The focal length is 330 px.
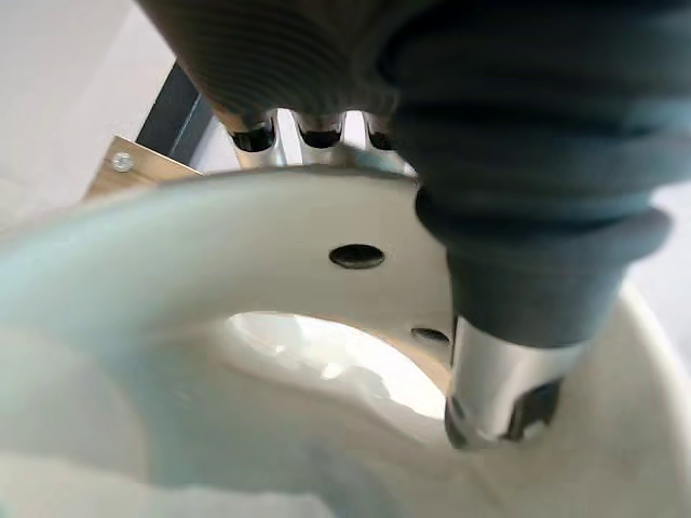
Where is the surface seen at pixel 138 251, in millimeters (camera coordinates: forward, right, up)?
(68, -45, 3)

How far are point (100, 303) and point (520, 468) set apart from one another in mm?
100

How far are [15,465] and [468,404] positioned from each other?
0.103 meters

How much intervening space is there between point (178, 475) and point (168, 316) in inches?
1.55

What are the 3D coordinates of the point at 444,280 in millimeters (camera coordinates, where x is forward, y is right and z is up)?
(75, 21, -3)

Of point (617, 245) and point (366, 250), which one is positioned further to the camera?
point (366, 250)

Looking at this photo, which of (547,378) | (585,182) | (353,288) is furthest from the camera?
(353,288)

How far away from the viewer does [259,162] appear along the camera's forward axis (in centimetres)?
12.2

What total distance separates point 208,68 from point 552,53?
7.6 centimetres

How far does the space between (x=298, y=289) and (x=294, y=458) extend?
4.9 centimetres

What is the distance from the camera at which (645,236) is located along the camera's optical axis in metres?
0.052

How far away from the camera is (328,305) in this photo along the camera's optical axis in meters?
0.096

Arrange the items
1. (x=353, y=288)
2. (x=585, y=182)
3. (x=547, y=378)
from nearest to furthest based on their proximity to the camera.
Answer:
(x=585, y=182) < (x=547, y=378) < (x=353, y=288)

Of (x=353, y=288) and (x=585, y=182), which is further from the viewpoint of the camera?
(x=353, y=288)

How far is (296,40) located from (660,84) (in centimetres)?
5.5

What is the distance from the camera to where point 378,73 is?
0.060m

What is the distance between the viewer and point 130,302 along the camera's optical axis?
0.079m

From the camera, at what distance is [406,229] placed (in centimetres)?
6.4

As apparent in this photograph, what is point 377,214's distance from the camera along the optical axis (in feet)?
0.205

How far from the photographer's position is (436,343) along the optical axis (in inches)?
3.69

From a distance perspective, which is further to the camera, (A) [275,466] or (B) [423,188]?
(A) [275,466]

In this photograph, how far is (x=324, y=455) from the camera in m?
0.094

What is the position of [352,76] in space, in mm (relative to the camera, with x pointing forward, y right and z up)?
(66, -1, 39)
